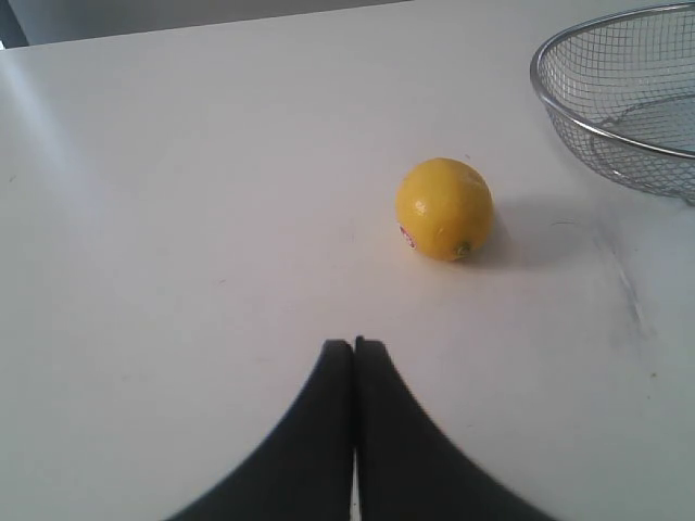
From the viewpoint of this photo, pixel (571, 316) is 283 mm away.
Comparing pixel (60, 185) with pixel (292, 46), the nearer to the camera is pixel (60, 185).
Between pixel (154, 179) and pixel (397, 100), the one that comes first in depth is pixel (154, 179).
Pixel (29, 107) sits 527 mm from the camera.
